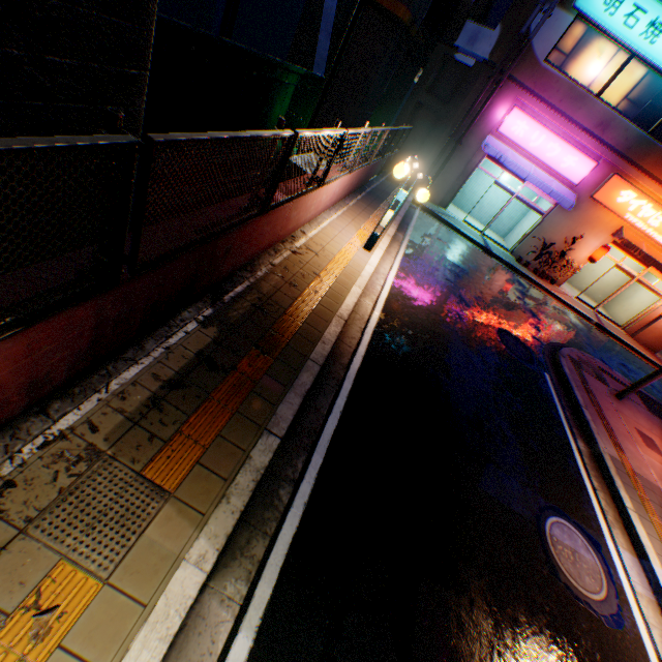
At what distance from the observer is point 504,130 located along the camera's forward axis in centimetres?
1525

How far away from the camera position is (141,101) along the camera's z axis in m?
4.02

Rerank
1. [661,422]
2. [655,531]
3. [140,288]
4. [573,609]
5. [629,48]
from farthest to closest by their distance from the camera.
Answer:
[629,48] > [661,422] > [655,531] > [573,609] > [140,288]

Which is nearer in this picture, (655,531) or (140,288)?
(140,288)

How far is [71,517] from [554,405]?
938 centimetres

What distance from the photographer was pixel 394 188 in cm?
1561

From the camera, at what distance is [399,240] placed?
11.3 metres

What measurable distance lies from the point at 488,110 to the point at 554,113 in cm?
271

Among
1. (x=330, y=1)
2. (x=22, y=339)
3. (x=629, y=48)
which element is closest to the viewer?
(x=22, y=339)

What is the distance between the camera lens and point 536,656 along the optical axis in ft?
11.8

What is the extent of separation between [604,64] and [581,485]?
55.9 ft

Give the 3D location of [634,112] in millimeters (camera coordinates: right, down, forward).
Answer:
(12905, -9300, 14070)

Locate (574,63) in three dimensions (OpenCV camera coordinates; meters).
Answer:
(10.22, -11.21, 13.88)

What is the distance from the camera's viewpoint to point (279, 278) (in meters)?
5.88

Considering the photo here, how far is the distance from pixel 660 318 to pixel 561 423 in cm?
1530

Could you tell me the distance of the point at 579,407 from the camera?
833cm

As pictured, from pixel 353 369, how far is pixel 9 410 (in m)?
4.07

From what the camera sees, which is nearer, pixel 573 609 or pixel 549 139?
pixel 573 609

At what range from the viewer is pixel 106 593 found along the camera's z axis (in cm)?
226

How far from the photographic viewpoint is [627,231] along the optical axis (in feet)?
51.9

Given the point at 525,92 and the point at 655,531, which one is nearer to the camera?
the point at 655,531

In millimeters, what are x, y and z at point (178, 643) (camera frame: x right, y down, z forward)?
(-1104, 2264, 2395)

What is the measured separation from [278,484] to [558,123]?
18.6 meters
